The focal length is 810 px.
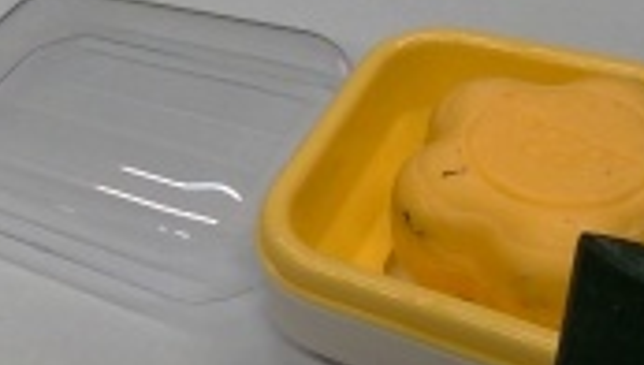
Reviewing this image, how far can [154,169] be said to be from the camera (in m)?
0.24

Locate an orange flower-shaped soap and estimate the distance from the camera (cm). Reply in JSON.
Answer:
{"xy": [552, 184], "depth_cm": 17.0}

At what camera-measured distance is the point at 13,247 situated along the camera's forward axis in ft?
0.73

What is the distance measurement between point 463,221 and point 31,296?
0.382 ft

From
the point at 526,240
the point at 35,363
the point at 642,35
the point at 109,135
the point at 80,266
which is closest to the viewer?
the point at 526,240

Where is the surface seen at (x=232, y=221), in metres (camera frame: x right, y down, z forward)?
(-0.026, 0.011, 0.229)

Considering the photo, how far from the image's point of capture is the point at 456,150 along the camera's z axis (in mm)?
178

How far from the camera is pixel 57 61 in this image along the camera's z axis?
289mm

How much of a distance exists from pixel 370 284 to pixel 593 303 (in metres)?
0.07

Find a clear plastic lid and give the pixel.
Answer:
(124,143)

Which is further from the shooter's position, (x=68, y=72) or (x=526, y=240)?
(x=68, y=72)

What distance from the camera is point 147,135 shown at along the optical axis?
0.26m

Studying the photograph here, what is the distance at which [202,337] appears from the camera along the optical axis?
0.656ft

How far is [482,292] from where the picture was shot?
0.17 m

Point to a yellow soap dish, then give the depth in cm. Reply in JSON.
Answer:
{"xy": [322, 195], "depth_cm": 19.5}

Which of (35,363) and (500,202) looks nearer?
(500,202)

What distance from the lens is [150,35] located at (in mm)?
296

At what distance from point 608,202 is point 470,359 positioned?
0.04m

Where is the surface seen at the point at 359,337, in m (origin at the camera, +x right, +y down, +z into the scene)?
(0.007, 0.032, 0.171)

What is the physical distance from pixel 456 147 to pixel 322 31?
12.6 cm
